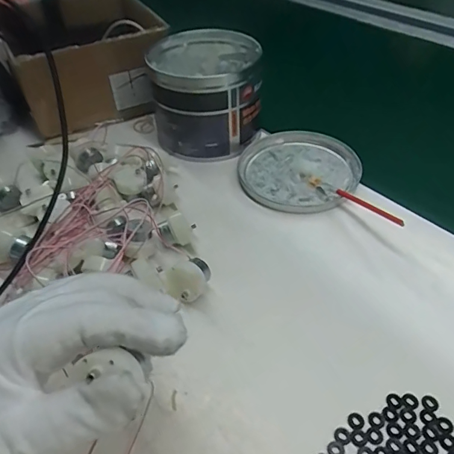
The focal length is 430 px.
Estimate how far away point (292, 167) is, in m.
0.467
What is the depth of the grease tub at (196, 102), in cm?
51.3
